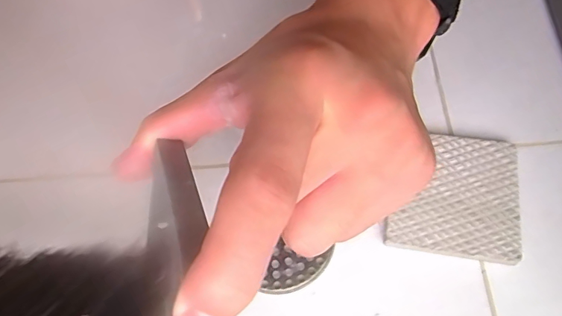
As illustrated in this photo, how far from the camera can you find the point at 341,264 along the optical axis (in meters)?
0.28

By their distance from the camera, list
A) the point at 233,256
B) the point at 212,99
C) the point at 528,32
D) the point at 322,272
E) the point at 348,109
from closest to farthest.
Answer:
the point at 233,256 < the point at 348,109 < the point at 212,99 < the point at 322,272 < the point at 528,32

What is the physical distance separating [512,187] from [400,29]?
153mm

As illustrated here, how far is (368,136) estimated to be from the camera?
143 millimetres

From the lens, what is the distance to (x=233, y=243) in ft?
0.35

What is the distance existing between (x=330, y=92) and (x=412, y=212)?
0.17 m

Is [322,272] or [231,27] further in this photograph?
[231,27]

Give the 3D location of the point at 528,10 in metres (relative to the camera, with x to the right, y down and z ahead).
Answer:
(0.207, -0.124, 0.372)

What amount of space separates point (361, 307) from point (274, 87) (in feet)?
0.61

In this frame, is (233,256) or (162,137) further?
(162,137)

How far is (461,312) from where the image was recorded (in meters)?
0.27

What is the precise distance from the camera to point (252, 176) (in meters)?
0.11

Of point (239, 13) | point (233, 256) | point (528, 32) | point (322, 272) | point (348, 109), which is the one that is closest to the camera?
point (233, 256)

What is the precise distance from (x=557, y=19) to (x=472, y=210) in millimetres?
173

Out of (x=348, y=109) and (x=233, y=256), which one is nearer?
(x=233, y=256)

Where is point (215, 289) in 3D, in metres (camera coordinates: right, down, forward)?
(-0.016, 0.032, 0.108)

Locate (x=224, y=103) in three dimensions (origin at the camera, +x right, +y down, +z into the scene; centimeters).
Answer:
(-2.2, -2.1, 17.0)

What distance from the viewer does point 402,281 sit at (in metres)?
0.28

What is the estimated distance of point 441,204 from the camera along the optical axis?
0.932 ft

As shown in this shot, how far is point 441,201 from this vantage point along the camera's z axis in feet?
0.93

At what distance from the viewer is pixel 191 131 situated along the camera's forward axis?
0.610 feet

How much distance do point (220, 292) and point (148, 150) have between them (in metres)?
0.10

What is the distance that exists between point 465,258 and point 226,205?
218mm
